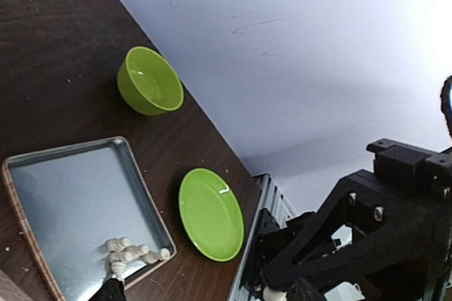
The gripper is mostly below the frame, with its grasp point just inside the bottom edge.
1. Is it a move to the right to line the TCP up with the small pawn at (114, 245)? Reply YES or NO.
NO.
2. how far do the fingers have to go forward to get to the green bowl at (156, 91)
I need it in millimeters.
The green bowl at (156, 91) is 404 mm ahead.
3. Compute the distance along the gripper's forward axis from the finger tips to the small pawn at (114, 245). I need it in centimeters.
16.0 cm more.
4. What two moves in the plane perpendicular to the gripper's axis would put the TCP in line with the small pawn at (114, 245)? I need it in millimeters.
The gripper should go 99 mm left and 137 mm down.
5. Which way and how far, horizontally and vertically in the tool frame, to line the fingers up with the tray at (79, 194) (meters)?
Aligning the claw with the tray at (79, 194) in gripper coordinates takes 0.141 m left and 0.093 m down.
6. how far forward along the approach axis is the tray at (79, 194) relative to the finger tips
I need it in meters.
That'd be 0.190 m.
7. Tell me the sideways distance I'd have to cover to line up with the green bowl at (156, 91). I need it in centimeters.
Just about 8.4 cm left.
